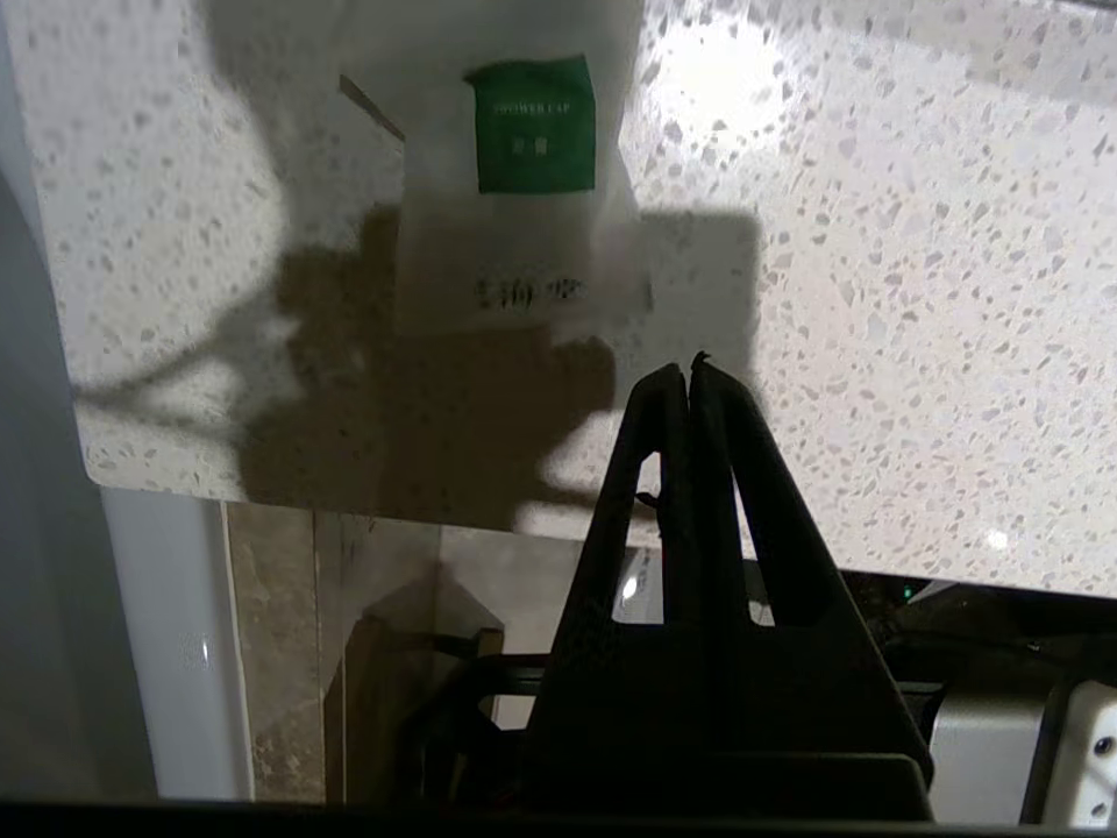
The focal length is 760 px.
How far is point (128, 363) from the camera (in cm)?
20.9
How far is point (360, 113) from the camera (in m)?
0.18
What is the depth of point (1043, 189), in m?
0.20
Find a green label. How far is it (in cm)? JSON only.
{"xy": [534, 94], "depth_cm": 15.7}
